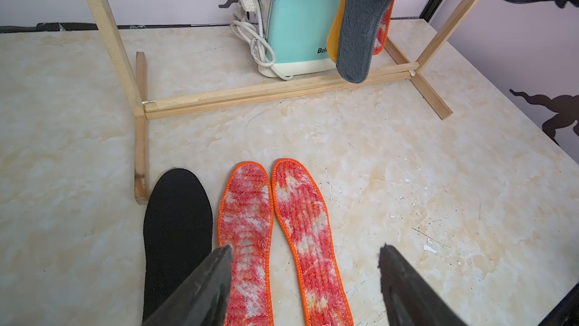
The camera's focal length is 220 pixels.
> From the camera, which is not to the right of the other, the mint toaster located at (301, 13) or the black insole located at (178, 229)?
the black insole
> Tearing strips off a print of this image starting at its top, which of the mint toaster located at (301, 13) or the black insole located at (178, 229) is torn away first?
the mint toaster
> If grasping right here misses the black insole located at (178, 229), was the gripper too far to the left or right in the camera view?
right
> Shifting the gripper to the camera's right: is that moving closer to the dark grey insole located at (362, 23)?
yes
